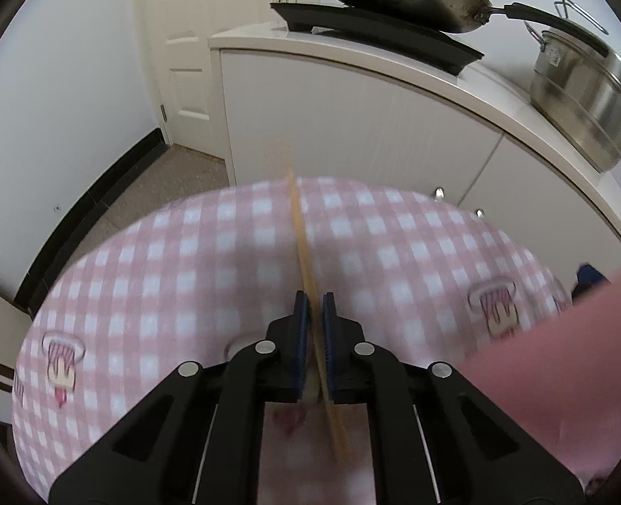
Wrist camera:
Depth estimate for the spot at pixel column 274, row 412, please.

9.8 centimetres.

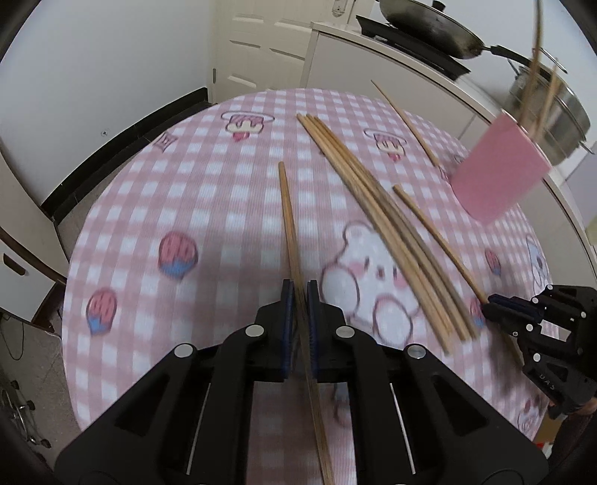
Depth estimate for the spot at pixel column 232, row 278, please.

12.5 centimetres.

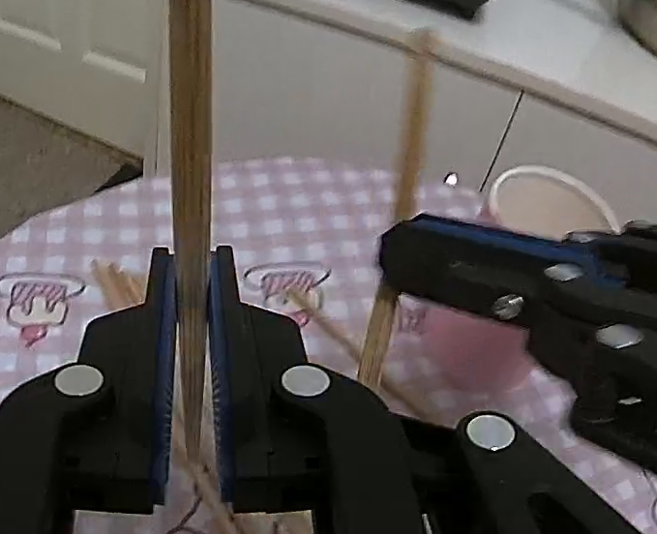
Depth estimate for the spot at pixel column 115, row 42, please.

122.7 centimetres.

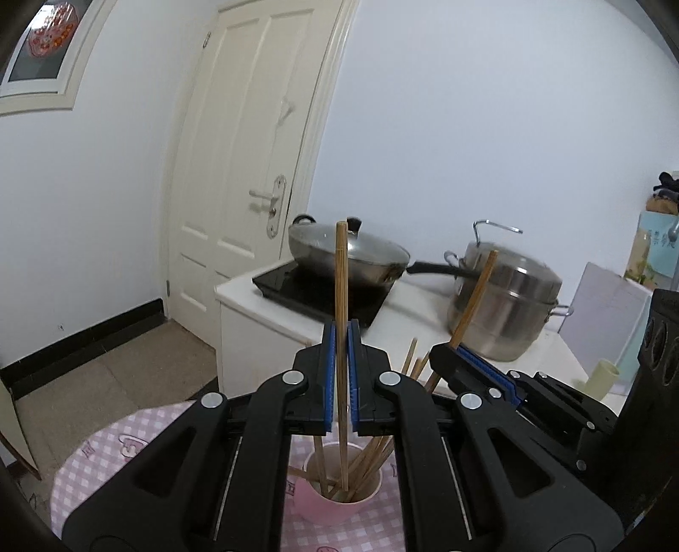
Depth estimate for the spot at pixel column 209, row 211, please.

114.2 centimetres.

